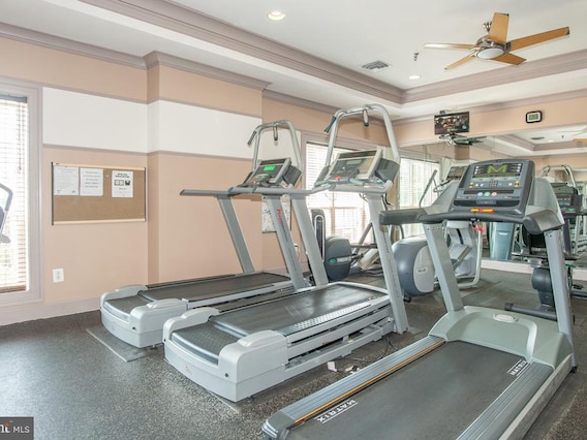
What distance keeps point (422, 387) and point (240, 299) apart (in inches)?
78.7

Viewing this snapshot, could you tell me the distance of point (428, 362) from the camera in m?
2.30

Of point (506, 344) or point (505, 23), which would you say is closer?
point (506, 344)

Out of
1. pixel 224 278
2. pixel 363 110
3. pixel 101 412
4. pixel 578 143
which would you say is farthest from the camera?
pixel 578 143

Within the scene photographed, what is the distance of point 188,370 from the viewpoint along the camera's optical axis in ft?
7.77

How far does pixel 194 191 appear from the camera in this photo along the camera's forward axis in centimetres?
350

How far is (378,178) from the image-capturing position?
10.3 ft

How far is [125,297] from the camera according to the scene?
343cm

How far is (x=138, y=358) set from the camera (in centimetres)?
278

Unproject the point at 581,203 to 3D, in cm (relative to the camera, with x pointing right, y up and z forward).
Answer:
(397, 22, 531)

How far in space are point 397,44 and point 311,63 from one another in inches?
42.3

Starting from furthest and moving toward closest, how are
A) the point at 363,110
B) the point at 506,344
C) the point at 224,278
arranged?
the point at 224,278 → the point at 363,110 → the point at 506,344

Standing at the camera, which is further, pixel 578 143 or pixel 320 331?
pixel 578 143

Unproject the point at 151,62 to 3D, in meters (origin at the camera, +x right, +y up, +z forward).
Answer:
(-1.53, 1.70, 4.15)

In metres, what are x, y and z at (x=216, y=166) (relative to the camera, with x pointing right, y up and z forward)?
(-0.92, 0.63, 4.59)

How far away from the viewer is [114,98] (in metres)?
4.07

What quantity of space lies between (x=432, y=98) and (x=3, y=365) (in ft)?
19.9

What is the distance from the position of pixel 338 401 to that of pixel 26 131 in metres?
3.68

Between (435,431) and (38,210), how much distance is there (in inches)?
148

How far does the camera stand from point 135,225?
4242 millimetres

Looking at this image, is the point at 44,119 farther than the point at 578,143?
No

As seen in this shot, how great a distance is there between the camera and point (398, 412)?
1766 mm

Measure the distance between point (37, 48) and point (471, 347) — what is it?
4.46m
